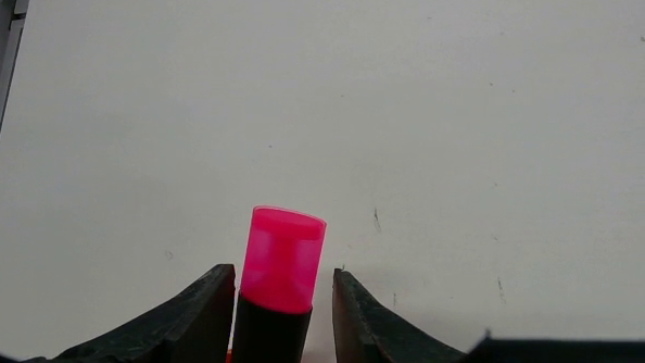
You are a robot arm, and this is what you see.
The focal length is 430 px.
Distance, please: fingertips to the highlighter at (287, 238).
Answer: 0.7 in
